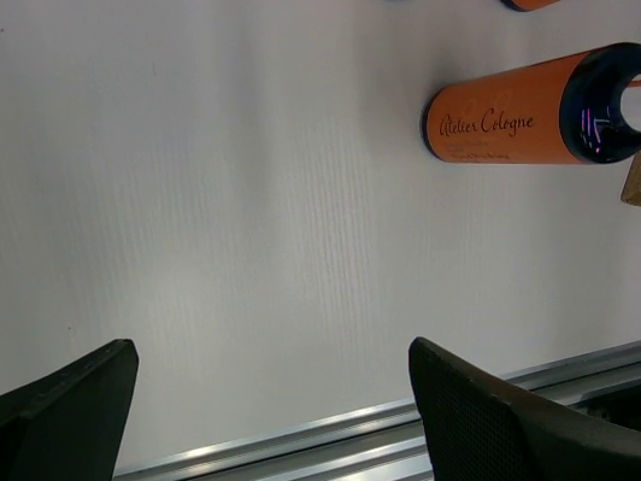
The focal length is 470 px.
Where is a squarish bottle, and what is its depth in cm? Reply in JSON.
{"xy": [563, 111], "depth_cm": 22.6}
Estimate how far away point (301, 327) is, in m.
0.364
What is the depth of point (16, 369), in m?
0.320
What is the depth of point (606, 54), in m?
0.215
